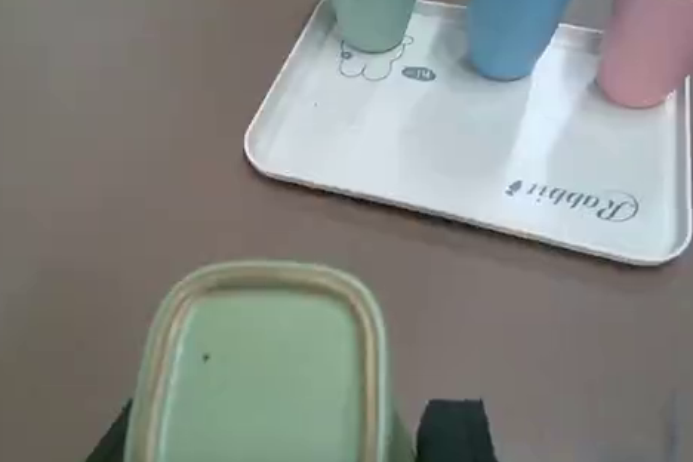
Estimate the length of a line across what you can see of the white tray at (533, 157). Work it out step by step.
Real span: about 30.7 cm
Edge pixels: (284, 68), (690, 166)
Apparent span = sqrt((690 - 284)^2 + (166 - 68)^2) = 418 px
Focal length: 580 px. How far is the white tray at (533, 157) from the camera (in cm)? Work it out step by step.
Depth = focal length * real span / apparent span = 580 * 30.7 / 418 = 42.6 cm
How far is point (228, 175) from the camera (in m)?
0.408
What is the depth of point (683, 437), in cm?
30.1
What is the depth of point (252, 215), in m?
0.389
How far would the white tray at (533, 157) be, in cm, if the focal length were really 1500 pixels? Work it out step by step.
Depth = focal length * real span / apparent span = 1500 * 30.7 / 418 = 110.2 cm
